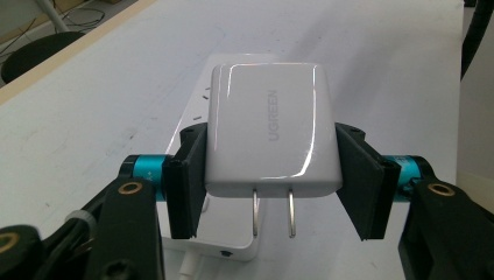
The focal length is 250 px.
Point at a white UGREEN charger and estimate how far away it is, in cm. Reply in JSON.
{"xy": [273, 159], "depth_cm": 7.8}
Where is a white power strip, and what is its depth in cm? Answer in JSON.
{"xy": [225, 240], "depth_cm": 16.6}
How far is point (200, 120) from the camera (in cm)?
23.5
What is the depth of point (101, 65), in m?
0.37
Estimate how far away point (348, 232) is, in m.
0.19
